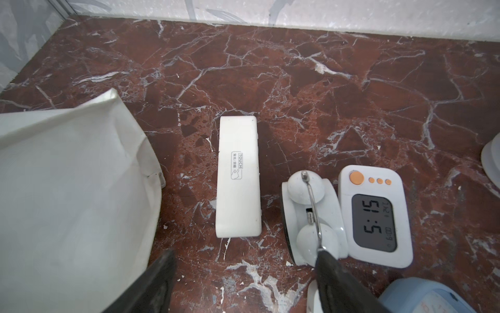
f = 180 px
[INFO] remaining fingertip advance to the white twin-bell alarm clock at (300,217) (mm): 59
[INFO] the white twin-bell alarm clock at (300,217) horizontal offset from tool tip (mm): right: 51
